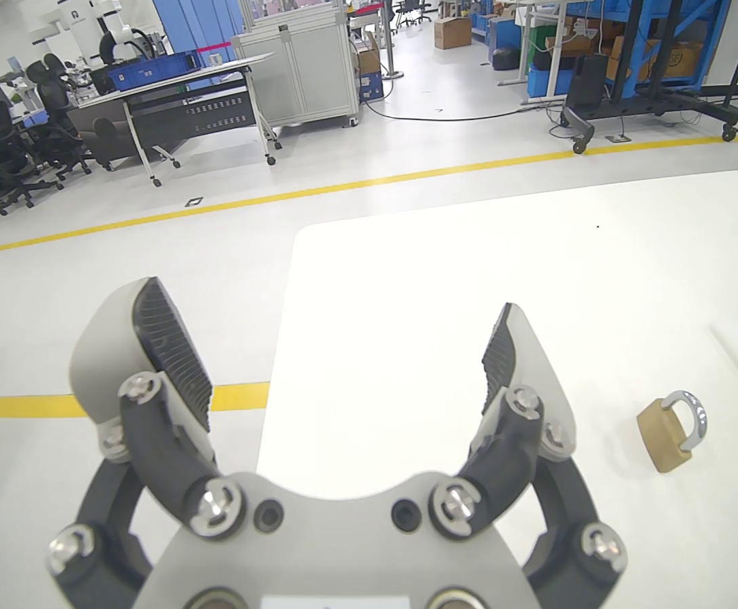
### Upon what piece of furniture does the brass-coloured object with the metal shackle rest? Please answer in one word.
Table

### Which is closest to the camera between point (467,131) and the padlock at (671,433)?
the padlock at (671,433)

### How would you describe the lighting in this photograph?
Bright and even indoor lighting

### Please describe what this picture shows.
A two-fingered robotic gripper is positioned over a white table with a small padlock to its right, in a workshop or laboratory with yellow floor lines, desks, chairs and shelving in the background.

